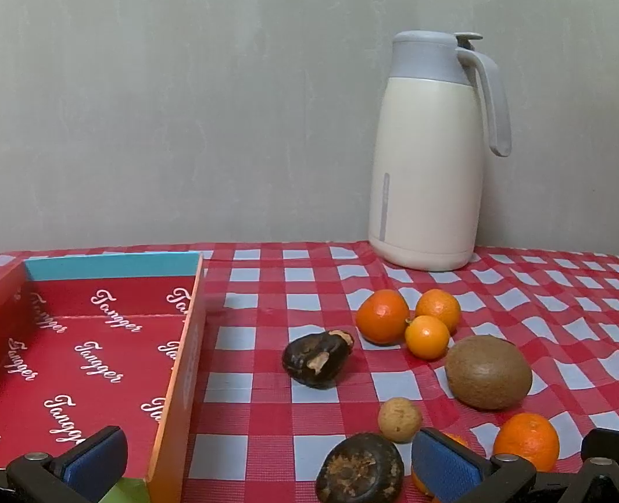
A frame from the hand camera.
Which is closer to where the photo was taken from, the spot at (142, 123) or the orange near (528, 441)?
The orange near (528, 441).
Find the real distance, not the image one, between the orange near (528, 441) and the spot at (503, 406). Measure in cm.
Roughly 6 centimetres.
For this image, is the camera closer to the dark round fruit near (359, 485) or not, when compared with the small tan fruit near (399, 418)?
Yes.
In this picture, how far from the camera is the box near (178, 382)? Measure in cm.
Roughly 19 centimetres.
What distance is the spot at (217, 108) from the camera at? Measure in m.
Roughly 0.54 metres.
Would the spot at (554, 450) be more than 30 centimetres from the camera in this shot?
No.
